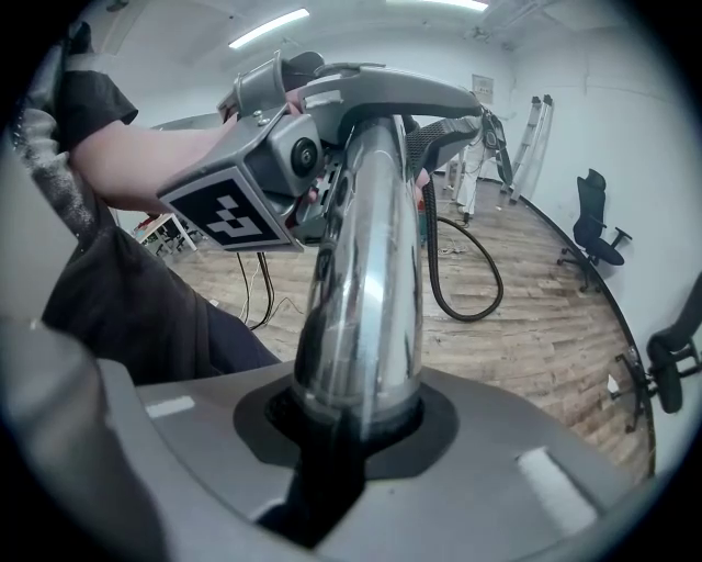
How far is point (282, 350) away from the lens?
3.157 feet

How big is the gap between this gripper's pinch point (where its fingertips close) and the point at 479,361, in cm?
107.2

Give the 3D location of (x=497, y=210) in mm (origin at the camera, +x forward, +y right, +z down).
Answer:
(1893, 2137, -949)

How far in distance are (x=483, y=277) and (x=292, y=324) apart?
4.982ft

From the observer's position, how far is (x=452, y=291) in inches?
43.88

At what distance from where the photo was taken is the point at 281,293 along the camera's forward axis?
1317 mm

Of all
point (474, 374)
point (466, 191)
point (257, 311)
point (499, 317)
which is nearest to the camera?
point (474, 374)

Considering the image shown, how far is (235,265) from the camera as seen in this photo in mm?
1695

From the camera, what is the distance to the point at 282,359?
91.9 centimetres

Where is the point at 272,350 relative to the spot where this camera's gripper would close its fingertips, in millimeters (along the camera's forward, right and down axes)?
(861, -508, 441)

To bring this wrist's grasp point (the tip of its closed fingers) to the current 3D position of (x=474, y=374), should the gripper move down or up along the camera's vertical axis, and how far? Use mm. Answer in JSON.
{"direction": "down", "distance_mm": 495}

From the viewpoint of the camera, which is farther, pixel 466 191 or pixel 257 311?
pixel 466 191

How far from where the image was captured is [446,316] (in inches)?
38.85

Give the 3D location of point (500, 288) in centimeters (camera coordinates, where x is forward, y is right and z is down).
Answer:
(104.8, 116.7, 10.5)

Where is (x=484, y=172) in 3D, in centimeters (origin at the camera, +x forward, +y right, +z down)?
(267.7, 284.0, -218.8)

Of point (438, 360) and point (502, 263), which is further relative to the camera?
point (502, 263)

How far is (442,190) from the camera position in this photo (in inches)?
96.70

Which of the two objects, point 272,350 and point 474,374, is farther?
point 272,350

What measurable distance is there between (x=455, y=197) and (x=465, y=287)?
171.9 cm

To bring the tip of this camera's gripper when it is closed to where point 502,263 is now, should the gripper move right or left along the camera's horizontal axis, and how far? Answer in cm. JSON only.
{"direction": "right", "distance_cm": 139.2}

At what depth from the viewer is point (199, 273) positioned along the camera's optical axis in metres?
1.697

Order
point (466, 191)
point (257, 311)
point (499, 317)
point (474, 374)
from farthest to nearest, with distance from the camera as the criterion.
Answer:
point (466, 191) > point (257, 311) > point (499, 317) > point (474, 374)

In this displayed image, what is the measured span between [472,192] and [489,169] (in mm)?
2116

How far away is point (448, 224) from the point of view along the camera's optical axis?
1712mm

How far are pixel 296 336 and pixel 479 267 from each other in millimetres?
1551

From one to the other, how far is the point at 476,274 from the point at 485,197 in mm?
2107

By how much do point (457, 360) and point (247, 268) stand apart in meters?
1.988
